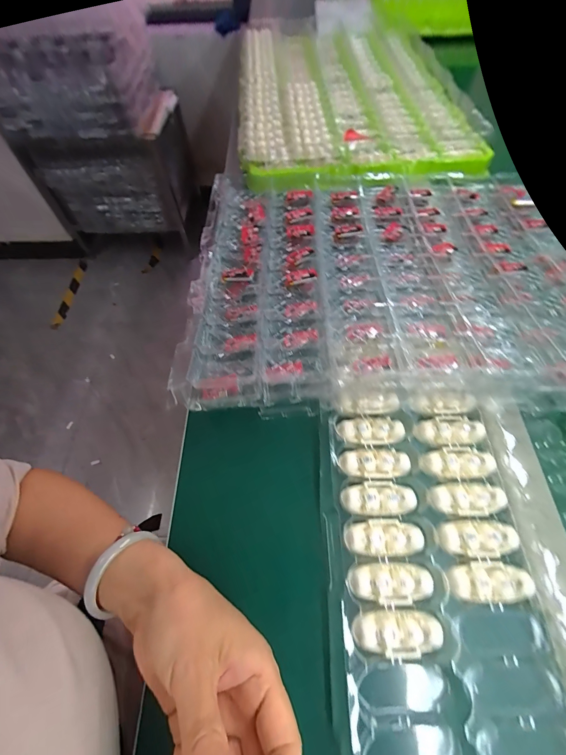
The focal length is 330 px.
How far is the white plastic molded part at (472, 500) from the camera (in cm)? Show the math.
Opposite edges: (427, 500), (507, 500)
Physical size ≈ 6.9 cm
Size in the image = 507 − 427 = 80 px
Depth = focal length × physical size ÷ size in the image = 330 × 6.9 ÷ 80 = 28.5 cm
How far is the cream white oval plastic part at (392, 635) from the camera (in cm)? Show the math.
Opposite edges: (351, 635), (443, 632)
Physical size ≈ 6.7 cm
Size in the image = √((443 − 351)² + (635 − 632)²) = 92 px
Depth = focal length × physical size ÷ size in the image = 330 × 6.7 ÷ 92 = 24.0 cm
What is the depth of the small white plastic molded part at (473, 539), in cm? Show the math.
Opposite edges: (437, 539), (519, 539)
Physical size ≈ 6.7 cm
Size in the image = 519 − 437 = 82 px
Depth = focal length × physical size ÷ size in the image = 330 × 6.7 ÷ 82 = 27.0 cm
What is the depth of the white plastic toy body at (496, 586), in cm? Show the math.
Opposite edges: (448, 583), (534, 583)
Physical size ≈ 6.6 cm
Size in the image = 534 − 448 = 86 px
Depth = focal length × physical size ÷ size in the image = 330 × 6.6 ÷ 86 = 25.3 cm
